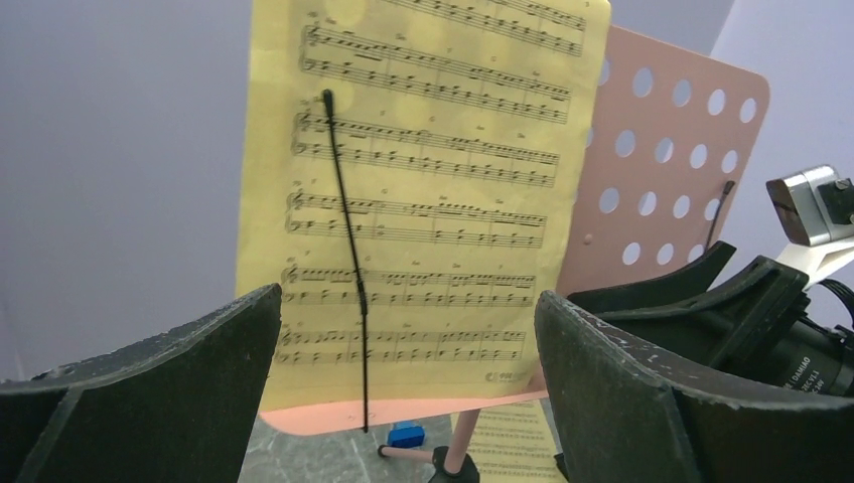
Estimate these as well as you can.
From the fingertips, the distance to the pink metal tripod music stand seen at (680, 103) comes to 29 centimeters.
